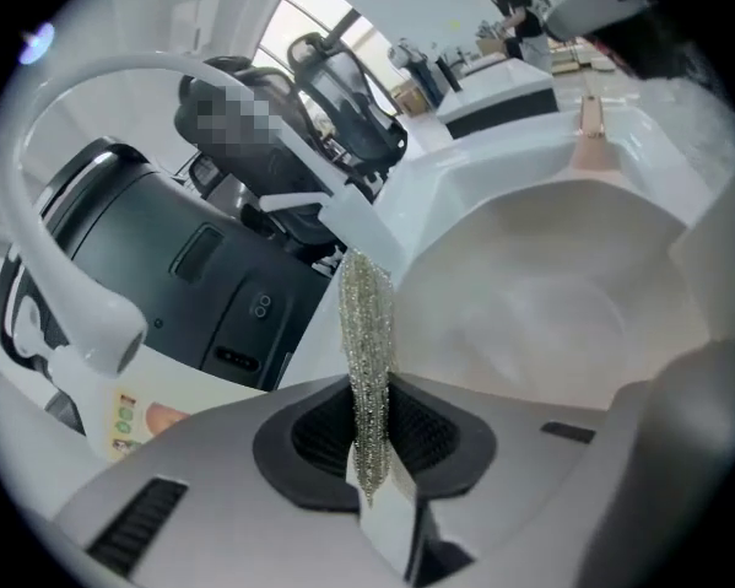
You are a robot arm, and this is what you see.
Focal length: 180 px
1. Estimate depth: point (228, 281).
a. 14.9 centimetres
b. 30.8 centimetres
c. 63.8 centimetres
b
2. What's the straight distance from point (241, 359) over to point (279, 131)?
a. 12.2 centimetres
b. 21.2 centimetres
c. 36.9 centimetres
c
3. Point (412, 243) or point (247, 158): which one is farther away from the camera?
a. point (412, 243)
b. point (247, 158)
b
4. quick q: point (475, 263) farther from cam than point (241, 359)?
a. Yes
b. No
b
